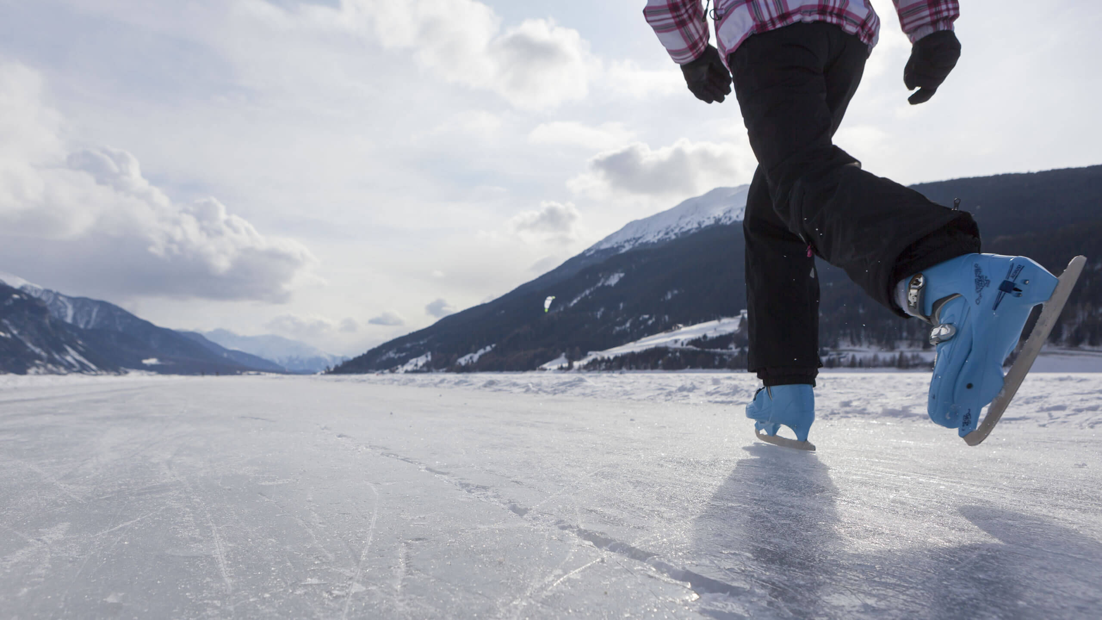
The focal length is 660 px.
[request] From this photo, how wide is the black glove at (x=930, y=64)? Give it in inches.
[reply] 3.5 inches
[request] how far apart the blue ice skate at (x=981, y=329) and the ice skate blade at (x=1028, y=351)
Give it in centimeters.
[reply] 11.2 centimeters
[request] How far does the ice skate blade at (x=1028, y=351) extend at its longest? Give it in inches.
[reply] 12.3 inches
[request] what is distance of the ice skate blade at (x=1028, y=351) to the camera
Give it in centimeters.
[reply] 97.7 centimeters
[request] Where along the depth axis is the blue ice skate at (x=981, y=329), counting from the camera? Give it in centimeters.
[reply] 93.5 centimeters
